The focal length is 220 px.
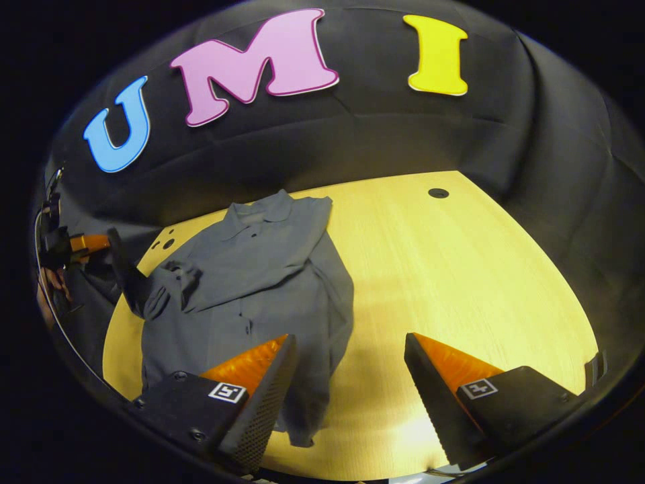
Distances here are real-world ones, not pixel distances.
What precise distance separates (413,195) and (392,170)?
0.439ft

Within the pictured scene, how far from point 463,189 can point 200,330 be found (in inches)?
27.47

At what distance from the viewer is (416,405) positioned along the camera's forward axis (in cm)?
15.9

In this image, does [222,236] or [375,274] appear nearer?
[375,274]

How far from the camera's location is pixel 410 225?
411mm

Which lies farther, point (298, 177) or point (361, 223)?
point (298, 177)

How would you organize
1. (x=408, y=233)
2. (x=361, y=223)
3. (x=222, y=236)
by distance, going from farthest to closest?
(x=222, y=236) > (x=361, y=223) > (x=408, y=233)

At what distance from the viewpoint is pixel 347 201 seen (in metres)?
0.540

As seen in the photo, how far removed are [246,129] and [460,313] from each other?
588mm

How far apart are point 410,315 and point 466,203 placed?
0.352 meters

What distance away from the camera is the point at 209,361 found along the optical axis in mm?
255

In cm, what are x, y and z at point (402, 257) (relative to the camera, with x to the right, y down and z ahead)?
(13.7, 3.0, 34.9)

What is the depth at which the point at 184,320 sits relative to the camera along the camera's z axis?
1.095 feet

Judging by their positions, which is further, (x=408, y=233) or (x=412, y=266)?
(x=408, y=233)

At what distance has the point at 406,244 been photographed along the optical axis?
37.3 centimetres

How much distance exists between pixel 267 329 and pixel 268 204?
428 millimetres

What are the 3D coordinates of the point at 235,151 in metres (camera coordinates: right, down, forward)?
(-0.228, -0.261, 0.477)

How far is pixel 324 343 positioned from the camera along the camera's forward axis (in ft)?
0.782

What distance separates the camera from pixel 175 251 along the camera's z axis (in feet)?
1.788

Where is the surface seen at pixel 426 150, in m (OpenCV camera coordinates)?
(0.285, -0.294, 0.504)

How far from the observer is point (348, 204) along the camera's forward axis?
527 millimetres

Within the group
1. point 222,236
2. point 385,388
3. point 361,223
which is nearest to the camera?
point 385,388

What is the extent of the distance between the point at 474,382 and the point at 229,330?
1.104 feet
